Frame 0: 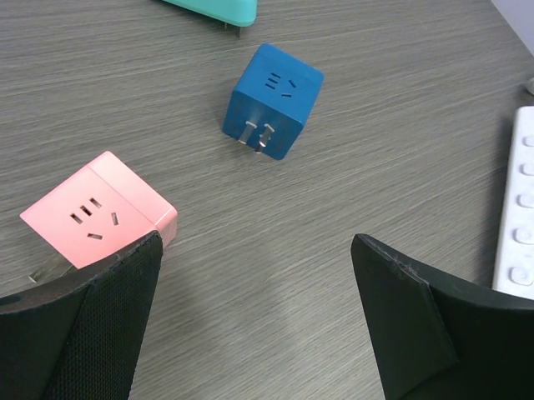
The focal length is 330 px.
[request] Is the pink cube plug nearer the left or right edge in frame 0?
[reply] left
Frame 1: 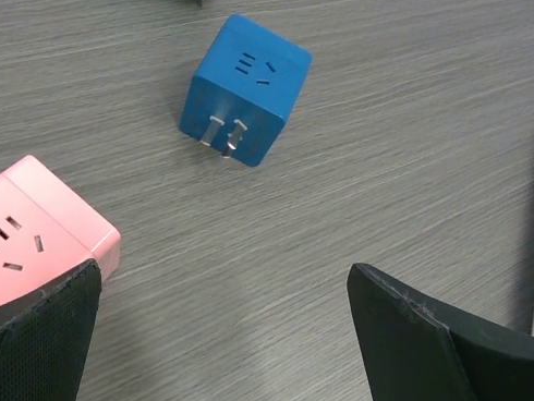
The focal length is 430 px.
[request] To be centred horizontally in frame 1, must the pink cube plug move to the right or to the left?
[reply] right
